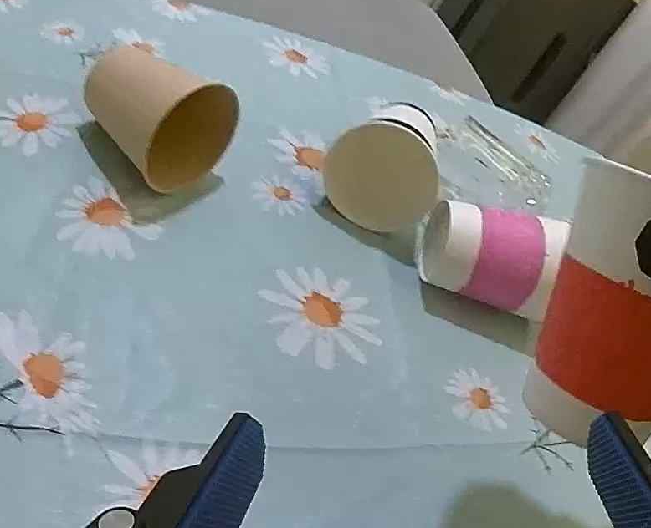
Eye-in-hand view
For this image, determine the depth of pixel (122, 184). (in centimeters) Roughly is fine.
28cm
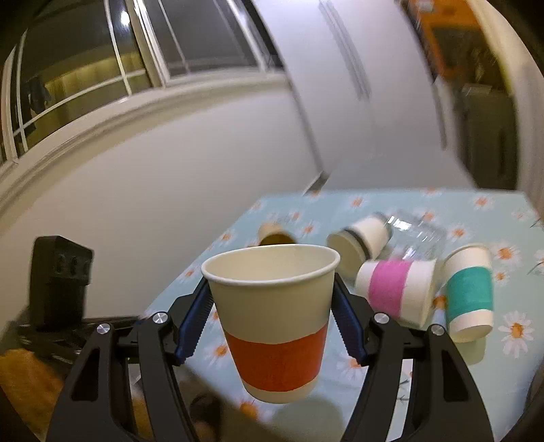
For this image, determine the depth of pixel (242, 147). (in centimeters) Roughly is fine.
100cm
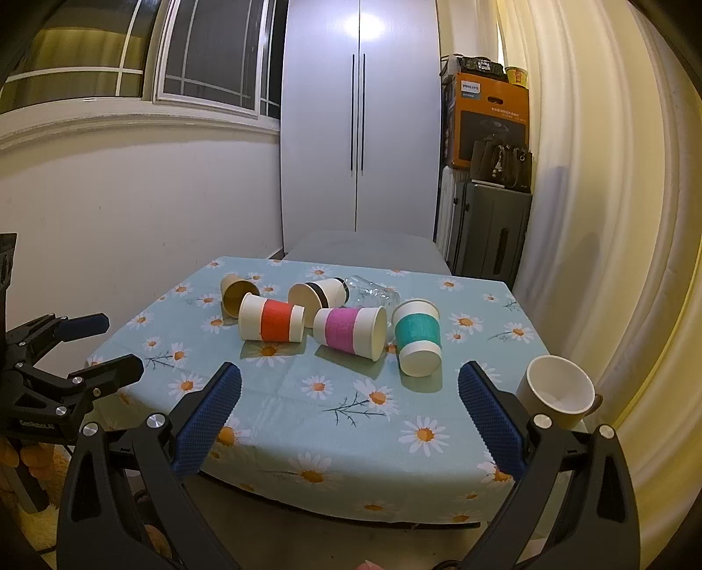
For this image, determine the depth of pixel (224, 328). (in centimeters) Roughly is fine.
42cm
